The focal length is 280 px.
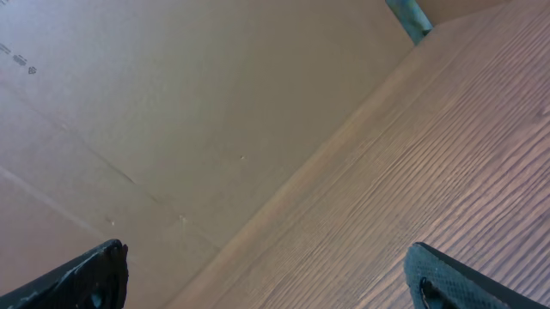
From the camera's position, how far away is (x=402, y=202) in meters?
0.336

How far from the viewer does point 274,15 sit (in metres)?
0.572

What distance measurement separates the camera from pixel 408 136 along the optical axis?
0.419m

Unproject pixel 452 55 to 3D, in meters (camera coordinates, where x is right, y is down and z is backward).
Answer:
(0.316, -0.172, -0.485)

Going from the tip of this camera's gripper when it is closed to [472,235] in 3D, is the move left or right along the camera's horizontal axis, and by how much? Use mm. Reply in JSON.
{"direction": "right", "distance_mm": 179}

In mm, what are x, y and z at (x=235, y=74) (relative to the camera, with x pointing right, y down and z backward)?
(-76, -164, -579)

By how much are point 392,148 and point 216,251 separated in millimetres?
452

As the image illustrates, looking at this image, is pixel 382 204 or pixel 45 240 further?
pixel 45 240

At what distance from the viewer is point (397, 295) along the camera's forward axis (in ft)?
0.849

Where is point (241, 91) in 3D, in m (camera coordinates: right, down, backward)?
(-0.064, -0.131, -0.588)

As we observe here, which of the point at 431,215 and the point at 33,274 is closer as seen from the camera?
the point at 431,215

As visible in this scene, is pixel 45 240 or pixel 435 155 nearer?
pixel 435 155

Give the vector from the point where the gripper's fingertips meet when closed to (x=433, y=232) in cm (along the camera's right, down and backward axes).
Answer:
(16.2, 4.4, -18.3)

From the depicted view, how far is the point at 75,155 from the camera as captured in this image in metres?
0.554

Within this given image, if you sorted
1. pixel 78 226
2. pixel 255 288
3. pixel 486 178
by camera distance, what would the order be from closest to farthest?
1. pixel 486 178
2. pixel 255 288
3. pixel 78 226

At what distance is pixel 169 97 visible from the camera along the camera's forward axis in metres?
0.564

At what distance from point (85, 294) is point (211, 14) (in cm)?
57.4

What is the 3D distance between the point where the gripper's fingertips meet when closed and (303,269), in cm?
31.7

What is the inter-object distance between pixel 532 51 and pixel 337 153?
31.4cm

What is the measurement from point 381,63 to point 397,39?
64 mm

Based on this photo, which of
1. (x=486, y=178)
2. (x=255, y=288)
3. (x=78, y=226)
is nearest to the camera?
(x=486, y=178)

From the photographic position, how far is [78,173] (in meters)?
0.562

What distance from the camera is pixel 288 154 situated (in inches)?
24.86

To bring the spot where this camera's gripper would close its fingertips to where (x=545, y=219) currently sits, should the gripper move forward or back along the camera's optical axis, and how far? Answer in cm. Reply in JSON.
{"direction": "forward", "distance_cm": 12.1}

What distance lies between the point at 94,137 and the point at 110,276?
22.34 inches

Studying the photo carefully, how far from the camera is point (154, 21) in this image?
1.745 feet

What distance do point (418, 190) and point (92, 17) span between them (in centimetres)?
61.5
